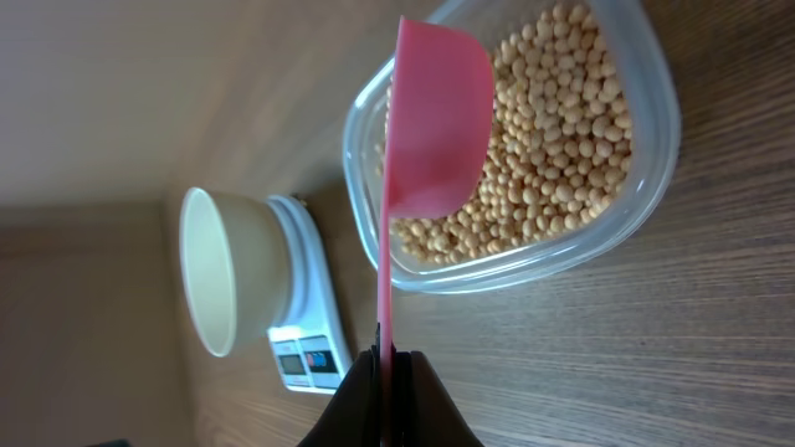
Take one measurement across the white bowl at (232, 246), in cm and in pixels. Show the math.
Real size ≈ 13.6 cm
Edges: (235, 196), (235, 348)
Size in the image = 348 - 196 = 152 px
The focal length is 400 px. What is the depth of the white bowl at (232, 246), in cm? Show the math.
Depth = focal length · real size / size in the image = 400 · 13.6 / 152 = 35.8 cm
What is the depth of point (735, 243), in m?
0.160
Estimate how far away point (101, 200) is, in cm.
98.6
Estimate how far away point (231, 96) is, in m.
0.580
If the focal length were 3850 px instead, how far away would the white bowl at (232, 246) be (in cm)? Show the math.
Depth = focal length · real size / size in the image = 3850 · 13.6 / 152 = 344.5 cm
